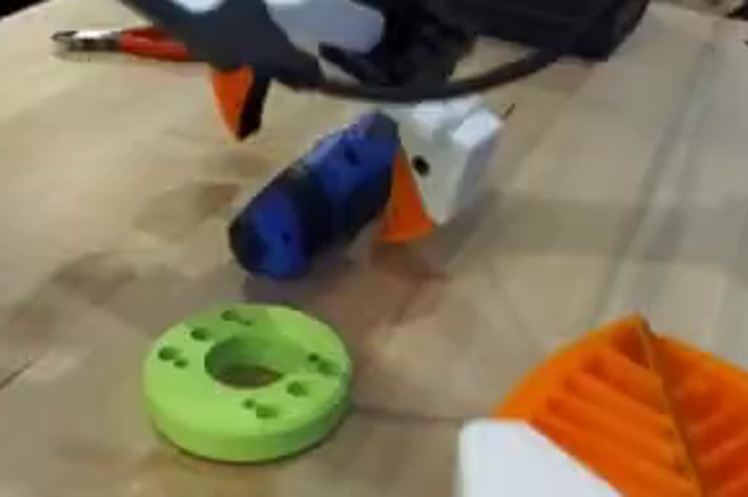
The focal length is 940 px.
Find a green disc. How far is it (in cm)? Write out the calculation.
Position in the image: (252, 363)
Opposite edges: (146, 384), (350, 384)
Size in the image = 350 - 146 = 204 px
Actual size ≈ 8.5 cm
Depth = focal length * actual size / size in the image = 940 * 8.5 / 204 = 39.2 cm
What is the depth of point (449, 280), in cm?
50.9
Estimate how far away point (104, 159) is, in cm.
59.1
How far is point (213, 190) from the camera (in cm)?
57.1
